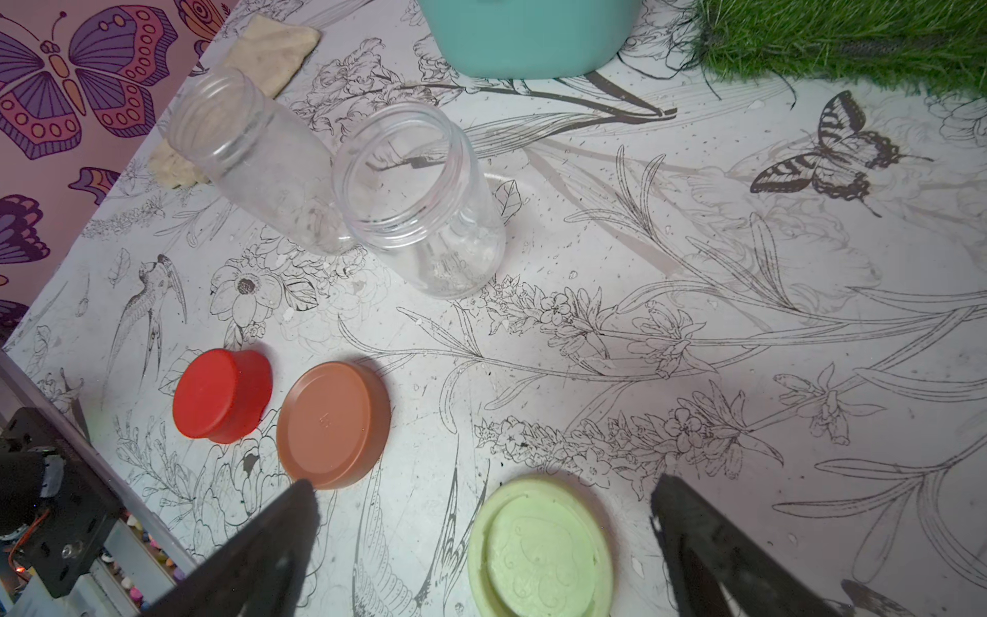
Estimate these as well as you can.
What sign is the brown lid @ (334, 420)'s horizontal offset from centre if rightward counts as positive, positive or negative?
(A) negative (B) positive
A
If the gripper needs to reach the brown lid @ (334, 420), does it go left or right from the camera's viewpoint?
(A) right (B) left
B
